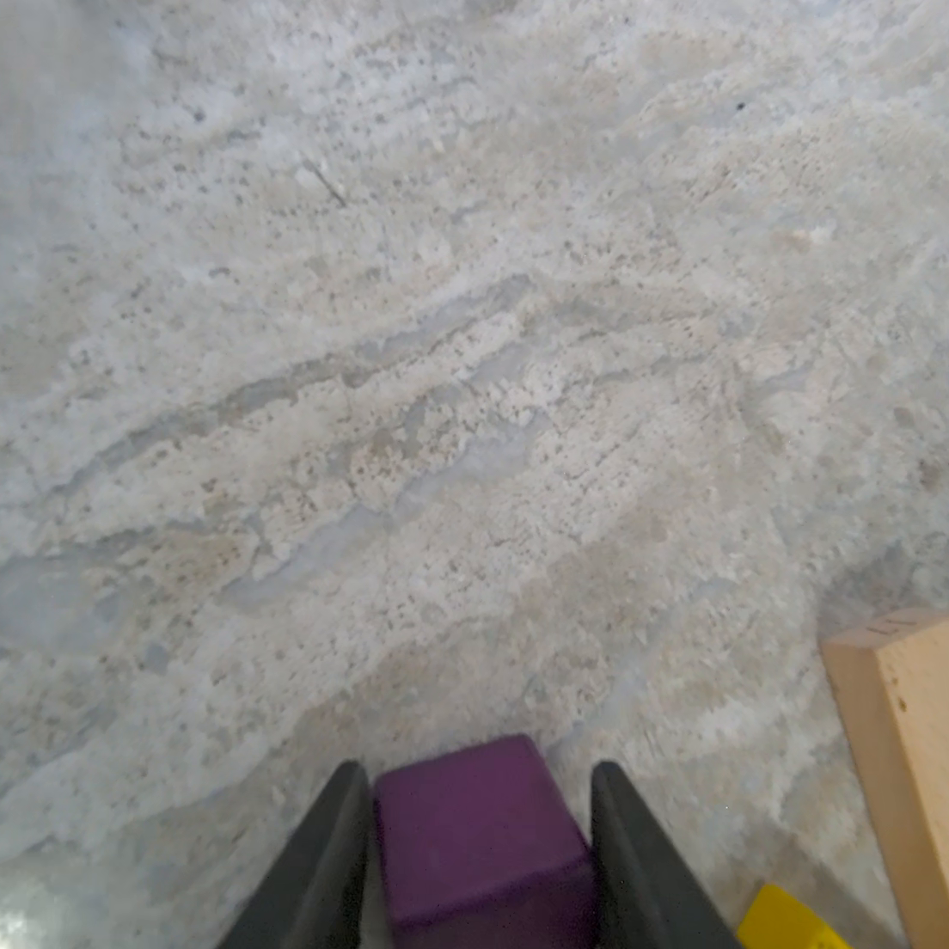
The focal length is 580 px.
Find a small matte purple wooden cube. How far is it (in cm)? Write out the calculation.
Pixel: (472, 842)
Opposite edges: (380, 864), (587, 845)
Apparent size = sqrt((587 - 380)^2 + (864 - 845)^2) = 208 px
Physical size: about 2.8 cm
Distance from the camera = focal length * physical size / apparent size = 580 * 2.8 / 208 = 7.8 cm
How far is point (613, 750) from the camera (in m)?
0.11
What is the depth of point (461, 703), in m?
0.10
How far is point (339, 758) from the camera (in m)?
0.10
